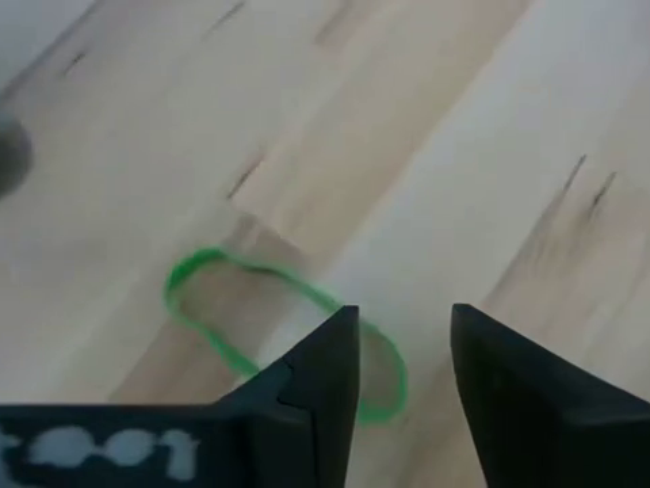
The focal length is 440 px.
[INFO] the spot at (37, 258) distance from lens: 14.6 centimeters
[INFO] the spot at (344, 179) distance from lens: 14.0 centimeters
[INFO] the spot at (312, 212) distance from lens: 13.8 centimeters
